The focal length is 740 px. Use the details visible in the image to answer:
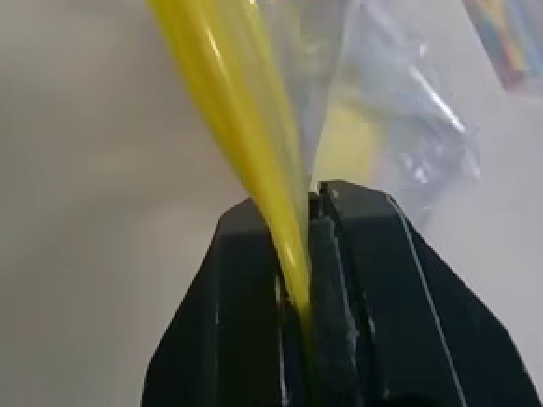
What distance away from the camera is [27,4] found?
0.16 metres

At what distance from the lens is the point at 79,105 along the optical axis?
16.3 centimetres

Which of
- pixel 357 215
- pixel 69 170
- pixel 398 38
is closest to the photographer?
pixel 357 215

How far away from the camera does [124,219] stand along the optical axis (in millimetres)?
162

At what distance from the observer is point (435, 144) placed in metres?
0.29

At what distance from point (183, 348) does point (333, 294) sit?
1.5 centimetres

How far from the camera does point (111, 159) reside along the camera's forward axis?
0.540ft

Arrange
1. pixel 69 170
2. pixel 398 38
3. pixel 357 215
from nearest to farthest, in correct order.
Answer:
pixel 357 215 < pixel 69 170 < pixel 398 38

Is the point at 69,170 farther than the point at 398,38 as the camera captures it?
No

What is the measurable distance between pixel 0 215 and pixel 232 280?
8.2cm

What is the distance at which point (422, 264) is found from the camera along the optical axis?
7.2 centimetres

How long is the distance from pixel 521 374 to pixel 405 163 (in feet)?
0.66

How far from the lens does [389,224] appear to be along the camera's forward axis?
77 mm

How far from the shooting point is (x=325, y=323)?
0.07m

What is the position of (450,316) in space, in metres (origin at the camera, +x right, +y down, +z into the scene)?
(0.016, 0.010, 0.068)

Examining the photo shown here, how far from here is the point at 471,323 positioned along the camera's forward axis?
0.07 meters

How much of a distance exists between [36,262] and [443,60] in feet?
0.82

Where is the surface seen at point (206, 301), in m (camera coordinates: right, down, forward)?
(-0.006, 0.009, 0.071)

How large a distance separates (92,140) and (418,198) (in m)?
0.13

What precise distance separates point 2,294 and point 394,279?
8.8 cm

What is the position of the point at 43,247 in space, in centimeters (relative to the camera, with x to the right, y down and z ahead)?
(-4.5, 0.9, 14.3)
